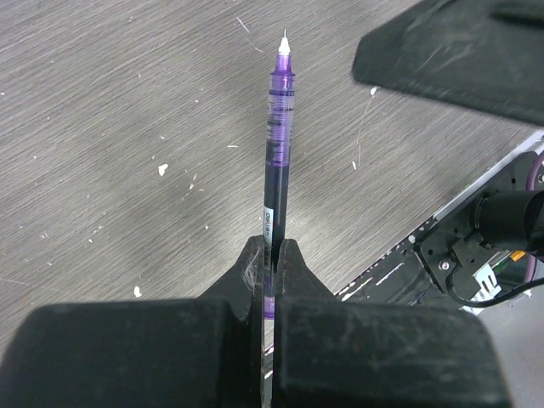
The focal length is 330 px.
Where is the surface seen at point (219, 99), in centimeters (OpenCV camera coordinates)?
(-4.8, -9.6, 30.1)

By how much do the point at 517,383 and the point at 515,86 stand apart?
0.46 metres

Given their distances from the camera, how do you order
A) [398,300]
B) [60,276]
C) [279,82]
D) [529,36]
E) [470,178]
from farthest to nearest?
[470,178], [398,300], [60,276], [279,82], [529,36]

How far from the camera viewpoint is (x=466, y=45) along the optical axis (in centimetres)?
8.3

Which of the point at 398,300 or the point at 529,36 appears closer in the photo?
the point at 529,36

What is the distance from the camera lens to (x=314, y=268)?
0.33 metres

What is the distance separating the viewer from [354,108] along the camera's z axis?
33.8 centimetres

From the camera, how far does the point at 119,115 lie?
0.912ft

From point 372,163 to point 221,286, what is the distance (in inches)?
11.31

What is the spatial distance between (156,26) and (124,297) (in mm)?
233

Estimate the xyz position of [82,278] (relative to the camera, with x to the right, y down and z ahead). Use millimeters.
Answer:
(-156, 60, 270)

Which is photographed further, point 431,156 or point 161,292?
point 431,156

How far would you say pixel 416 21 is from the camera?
0.08 metres

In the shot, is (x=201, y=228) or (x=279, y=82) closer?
(x=279, y=82)

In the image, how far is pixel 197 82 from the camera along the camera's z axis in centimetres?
29.5

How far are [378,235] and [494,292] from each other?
0.17 m

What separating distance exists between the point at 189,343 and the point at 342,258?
1.030 ft

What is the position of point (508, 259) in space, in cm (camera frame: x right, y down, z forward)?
(28.6, 6.5, 39.8)

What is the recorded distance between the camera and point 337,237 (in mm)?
332

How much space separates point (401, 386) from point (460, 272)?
388 millimetres

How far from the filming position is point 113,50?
0.907 ft

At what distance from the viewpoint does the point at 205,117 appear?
297mm

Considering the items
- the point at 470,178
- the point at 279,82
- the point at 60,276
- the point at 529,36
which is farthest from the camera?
the point at 470,178
